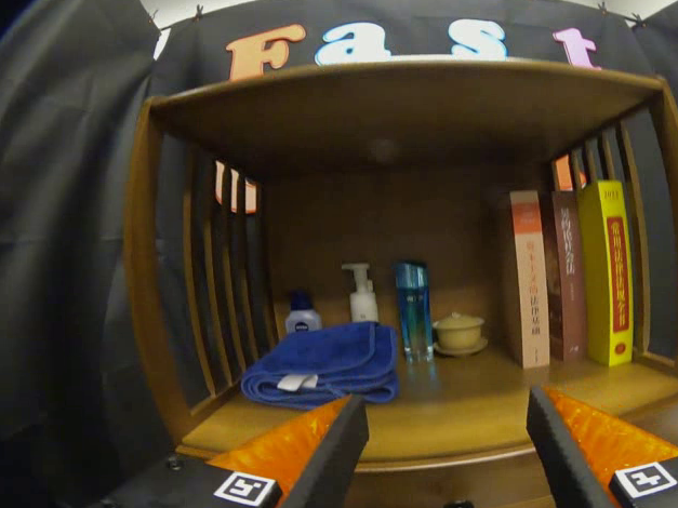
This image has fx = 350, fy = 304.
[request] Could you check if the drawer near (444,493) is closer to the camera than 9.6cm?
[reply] No
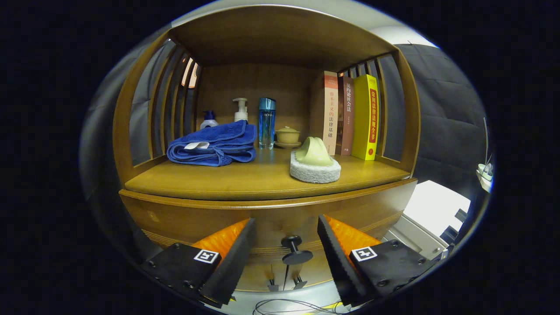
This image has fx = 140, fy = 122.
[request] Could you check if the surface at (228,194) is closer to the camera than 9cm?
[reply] No
